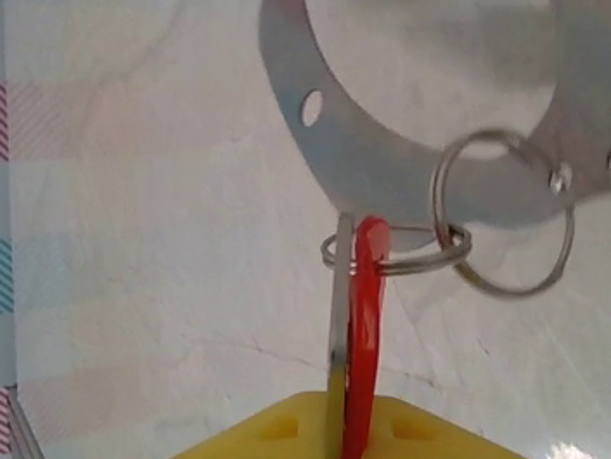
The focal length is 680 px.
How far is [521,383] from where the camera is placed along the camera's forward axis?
0.154 m

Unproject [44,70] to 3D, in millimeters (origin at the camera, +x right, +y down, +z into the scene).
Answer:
(-203, -125, 530)

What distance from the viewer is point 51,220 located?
1.806 feet

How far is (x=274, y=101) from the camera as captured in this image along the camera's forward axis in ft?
0.774

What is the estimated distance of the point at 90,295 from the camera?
0.463m

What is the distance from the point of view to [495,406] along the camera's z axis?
0.161 meters

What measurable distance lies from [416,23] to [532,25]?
3.7 centimetres

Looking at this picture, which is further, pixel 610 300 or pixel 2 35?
pixel 2 35

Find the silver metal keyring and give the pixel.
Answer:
(442,226)

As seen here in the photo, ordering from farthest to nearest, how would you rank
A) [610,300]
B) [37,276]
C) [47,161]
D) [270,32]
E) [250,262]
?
[37,276], [47,161], [250,262], [270,32], [610,300]

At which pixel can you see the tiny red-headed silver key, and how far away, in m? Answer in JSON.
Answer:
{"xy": [367, 290], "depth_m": 0.071}

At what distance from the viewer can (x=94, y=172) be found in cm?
43.3

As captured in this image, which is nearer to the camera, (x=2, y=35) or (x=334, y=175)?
(x=334, y=175)

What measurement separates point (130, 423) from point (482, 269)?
307 millimetres

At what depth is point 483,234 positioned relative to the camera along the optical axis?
159 mm

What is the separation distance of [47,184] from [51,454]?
243 mm

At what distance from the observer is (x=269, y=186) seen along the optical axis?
24.5 centimetres

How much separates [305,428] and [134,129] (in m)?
0.303

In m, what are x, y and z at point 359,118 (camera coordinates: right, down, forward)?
(0.016, -0.032, 0.196)
